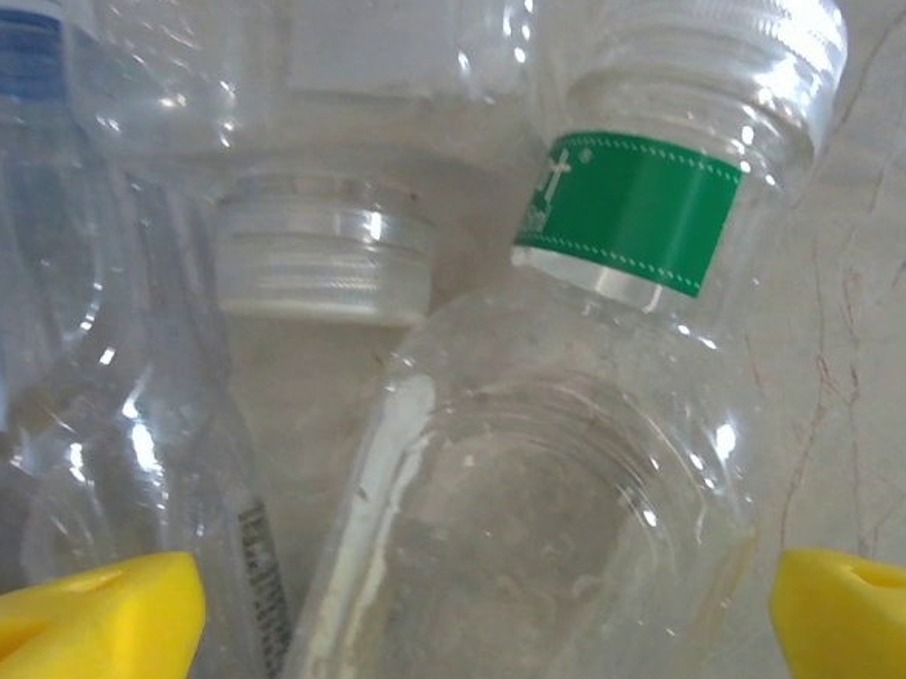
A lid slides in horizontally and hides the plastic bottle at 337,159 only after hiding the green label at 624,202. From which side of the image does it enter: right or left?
right
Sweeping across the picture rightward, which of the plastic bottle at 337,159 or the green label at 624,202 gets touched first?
the plastic bottle
